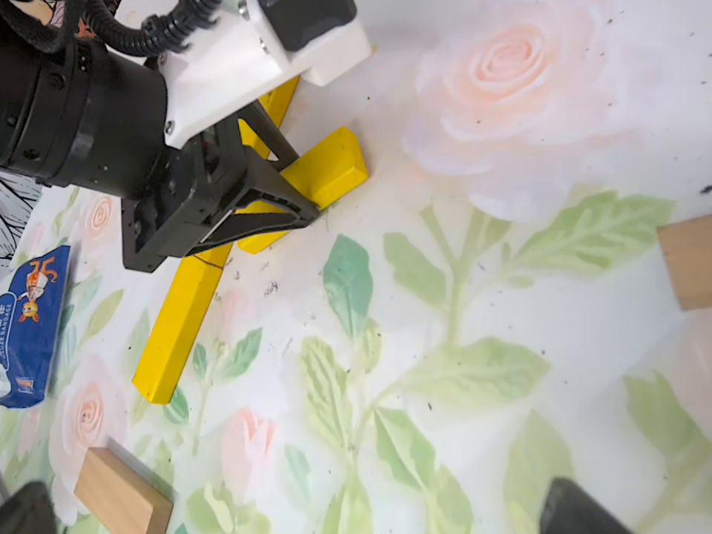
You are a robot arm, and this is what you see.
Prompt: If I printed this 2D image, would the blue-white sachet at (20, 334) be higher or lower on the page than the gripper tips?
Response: higher

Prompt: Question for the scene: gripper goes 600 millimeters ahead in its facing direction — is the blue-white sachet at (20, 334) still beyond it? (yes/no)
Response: no

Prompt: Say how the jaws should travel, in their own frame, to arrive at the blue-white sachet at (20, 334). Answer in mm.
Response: 253 millimeters to the left, then 207 millimeters down, then 296 millimeters forward

